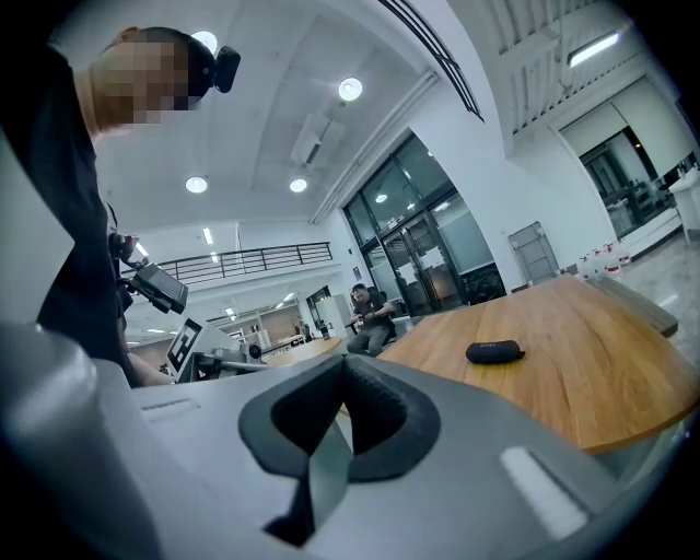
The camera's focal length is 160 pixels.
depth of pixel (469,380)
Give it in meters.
About 0.330 m.
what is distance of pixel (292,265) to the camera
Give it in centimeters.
About 500.5 cm.
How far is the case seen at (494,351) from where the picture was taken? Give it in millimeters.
About 320 mm.
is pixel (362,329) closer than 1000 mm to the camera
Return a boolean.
False
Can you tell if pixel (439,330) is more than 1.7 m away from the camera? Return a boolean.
False
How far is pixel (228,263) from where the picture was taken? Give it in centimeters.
About 429.5 cm.
